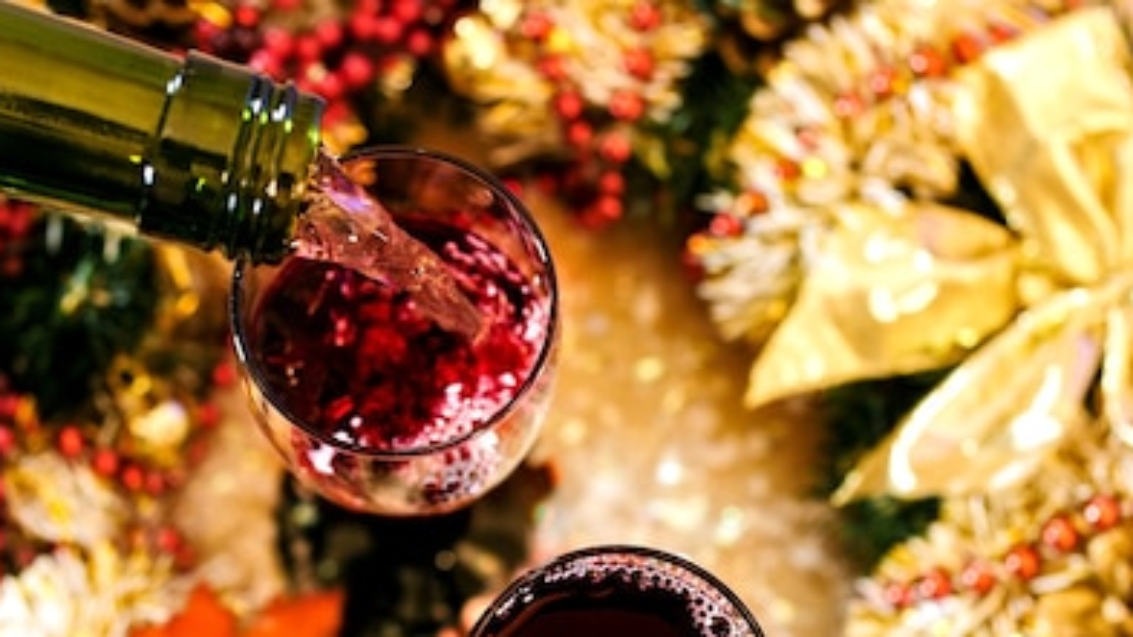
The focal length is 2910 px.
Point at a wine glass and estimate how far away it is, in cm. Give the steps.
Pixel: (399, 347)
Opposite edges: (364, 511), (439, 154)
Size in pixels = √((439 - 364)² + (511 - 154)²) = 365 px
Real size ≈ 9.1 cm
Depth = focal length · real size / size in pixels = 2910 · 9.1 / 365 = 72.6 cm
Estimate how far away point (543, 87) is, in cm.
79.2
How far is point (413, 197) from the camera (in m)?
0.736
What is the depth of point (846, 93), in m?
0.779
